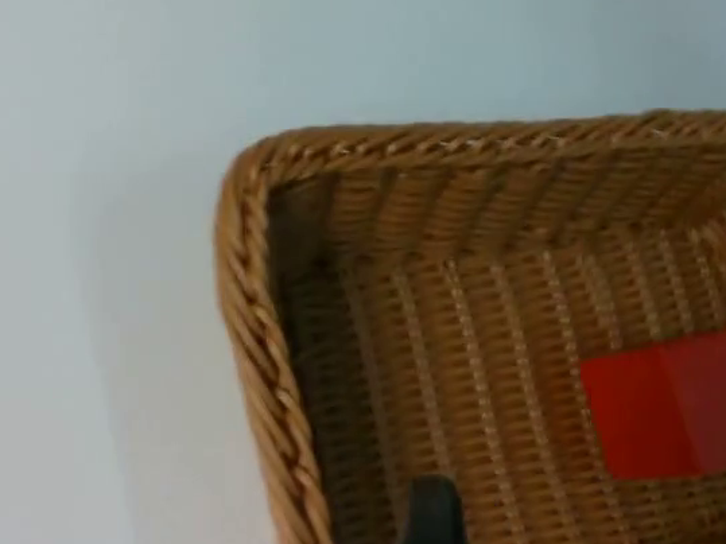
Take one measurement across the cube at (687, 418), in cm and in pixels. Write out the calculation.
Real size ≈ 5.0 cm
Edge pixels: (669, 343), (701, 475)
Size in pixels = √((701 − 669)² + (475 − 343)²) = 136 px
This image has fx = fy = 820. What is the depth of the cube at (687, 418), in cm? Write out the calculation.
Distance from the camera = focal length × real size ÷ size in pixels = 820 × 5.0 ÷ 136 = 30.1 cm
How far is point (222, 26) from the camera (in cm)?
32.8
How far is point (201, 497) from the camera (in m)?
0.280
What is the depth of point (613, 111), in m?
0.396
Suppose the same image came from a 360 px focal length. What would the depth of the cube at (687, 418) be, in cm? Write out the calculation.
Distance from the camera = focal length × real size ÷ size in pixels = 360 × 5.0 ÷ 136 = 13.2 cm
